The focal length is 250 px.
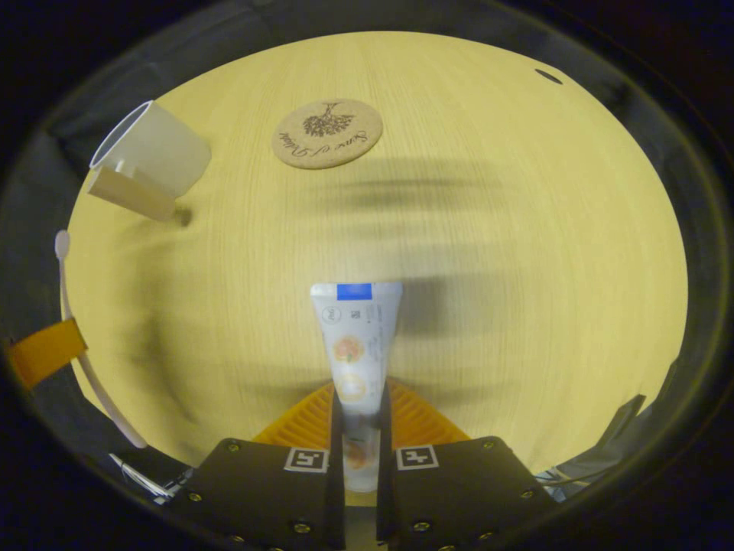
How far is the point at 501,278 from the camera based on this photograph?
0.158 metres

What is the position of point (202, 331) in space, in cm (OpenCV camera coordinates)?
(-14.7, 5.4, 18.5)

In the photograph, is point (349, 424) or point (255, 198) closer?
point (349, 424)

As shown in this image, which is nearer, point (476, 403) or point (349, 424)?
point (349, 424)

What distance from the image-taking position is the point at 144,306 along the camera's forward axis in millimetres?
203

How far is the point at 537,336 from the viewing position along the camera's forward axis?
14.7cm

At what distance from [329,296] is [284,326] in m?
0.087

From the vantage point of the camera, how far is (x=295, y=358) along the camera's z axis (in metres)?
0.170

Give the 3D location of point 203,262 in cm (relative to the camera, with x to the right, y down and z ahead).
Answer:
(-14.7, -1.7, 19.4)

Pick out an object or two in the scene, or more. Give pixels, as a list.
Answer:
- toothpaste (354,337)

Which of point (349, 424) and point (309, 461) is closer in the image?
point (309, 461)

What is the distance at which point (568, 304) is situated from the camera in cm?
14.6

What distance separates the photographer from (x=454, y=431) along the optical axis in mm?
83

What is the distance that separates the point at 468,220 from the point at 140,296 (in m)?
0.348

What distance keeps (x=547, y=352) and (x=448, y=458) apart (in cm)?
13.7

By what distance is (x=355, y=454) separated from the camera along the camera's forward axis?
0.382ft

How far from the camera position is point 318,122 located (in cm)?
19.5

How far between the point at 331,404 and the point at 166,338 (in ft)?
0.678
